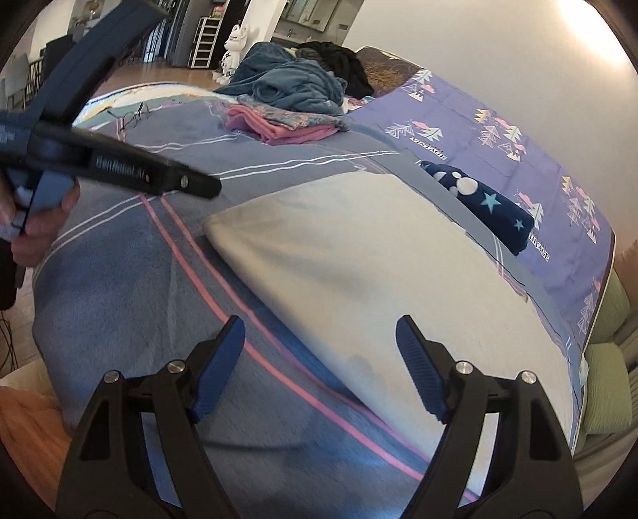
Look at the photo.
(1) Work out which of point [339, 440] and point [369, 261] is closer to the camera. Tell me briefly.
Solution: The closer one is point [339, 440].
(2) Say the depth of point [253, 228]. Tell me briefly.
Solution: It's 6.5 in away.
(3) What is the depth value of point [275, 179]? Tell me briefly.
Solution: About 9.7 in from the camera.
